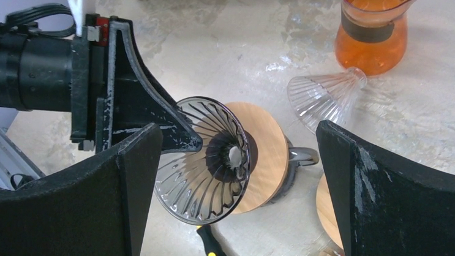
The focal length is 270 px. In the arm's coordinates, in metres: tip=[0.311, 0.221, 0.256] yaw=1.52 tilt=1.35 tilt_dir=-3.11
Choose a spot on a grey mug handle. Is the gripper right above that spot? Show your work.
Grey mug handle: pixel (304, 155)
Where the gripper would land: (298, 224)
Error right in the picture ≈ 0.026 m
Error up in the picture ≈ 0.057 m
Picture right, in the arm's axes = (cos(yaw), sin(yaw)) = (cos(1.52), sin(1.52)) = (0.051, 0.999)
Picture up, in the arm's axes = (-sin(yaw), cos(yaw)) = (-0.999, 0.051)
Move = error right × picture right + error up × picture up = 0.026 × (0.051, 0.999) + 0.057 × (-0.999, 0.051) = (-0.056, 0.029) m
New position = tip + move = (0.311, 0.221) + (-0.056, 0.029) = (0.255, 0.250) m
Length of the move = √((-0.056)² + 0.029²) = 0.063 m
Lined up (within 0.02 m)? 0.063 ≥ 0.02, so no
